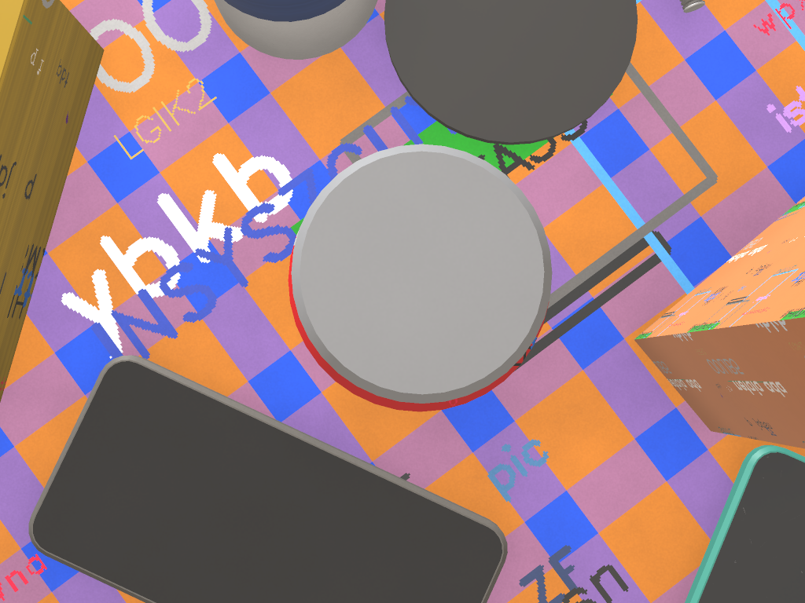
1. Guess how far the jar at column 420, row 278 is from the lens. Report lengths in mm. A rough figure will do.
221mm.
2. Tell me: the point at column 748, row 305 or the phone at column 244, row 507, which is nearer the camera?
The point at column 748, row 305.
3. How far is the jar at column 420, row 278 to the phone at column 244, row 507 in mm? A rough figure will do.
157mm.
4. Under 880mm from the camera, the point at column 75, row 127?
Yes.
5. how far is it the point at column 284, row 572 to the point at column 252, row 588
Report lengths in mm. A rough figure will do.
12mm.
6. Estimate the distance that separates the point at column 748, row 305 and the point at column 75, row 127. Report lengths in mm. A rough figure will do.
230mm.
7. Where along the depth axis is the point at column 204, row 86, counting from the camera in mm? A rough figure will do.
365mm.
